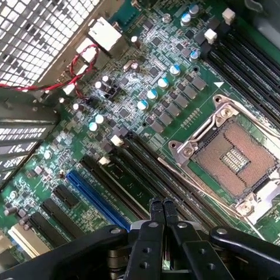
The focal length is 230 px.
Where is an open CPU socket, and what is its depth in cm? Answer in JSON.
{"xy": [236, 154], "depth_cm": 20.0}
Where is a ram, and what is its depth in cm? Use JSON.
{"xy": [125, 178], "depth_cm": 21.0}
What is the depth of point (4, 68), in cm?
14.9
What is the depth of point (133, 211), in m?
0.21
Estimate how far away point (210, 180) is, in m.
0.20
